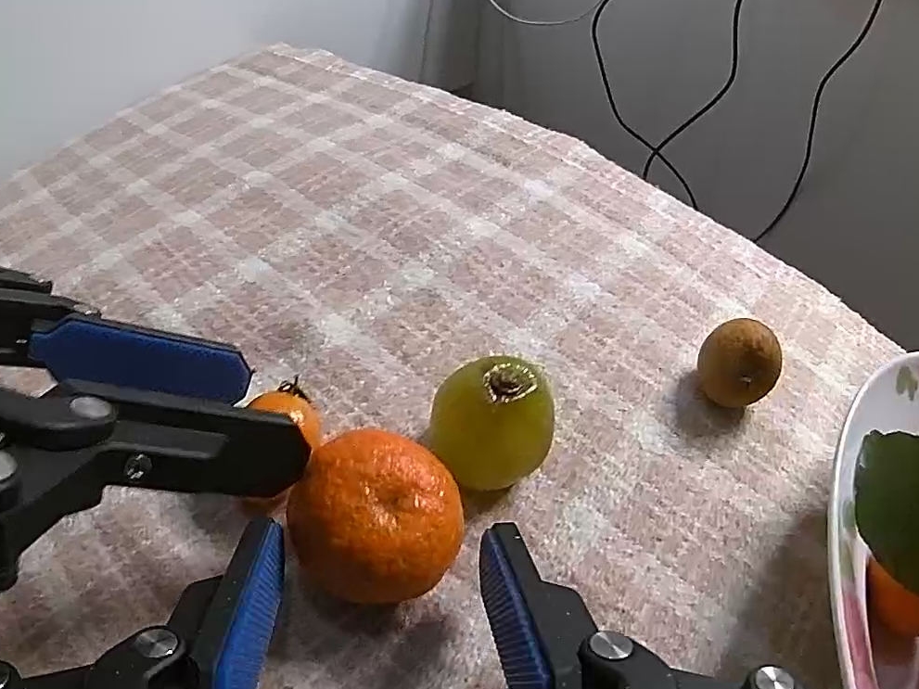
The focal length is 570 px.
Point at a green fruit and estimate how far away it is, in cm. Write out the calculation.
Location: (493, 423)
Edge pixels: (456, 370), (534, 470)
Size in the image = √((534 - 456)² + (470 - 370)²) = 127 px
True size ≈ 3.2 cm
Distance = focal length · true size / size in the image = 570 · 3.2 / 127 = 14.4 cm
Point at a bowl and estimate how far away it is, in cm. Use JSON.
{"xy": [864, 418], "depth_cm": 11.7}
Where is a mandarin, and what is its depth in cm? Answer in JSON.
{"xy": [375, 516], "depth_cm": 11.0}
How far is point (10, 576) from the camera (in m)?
0.063
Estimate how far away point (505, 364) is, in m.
0.139
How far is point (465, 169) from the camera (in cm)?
24.2
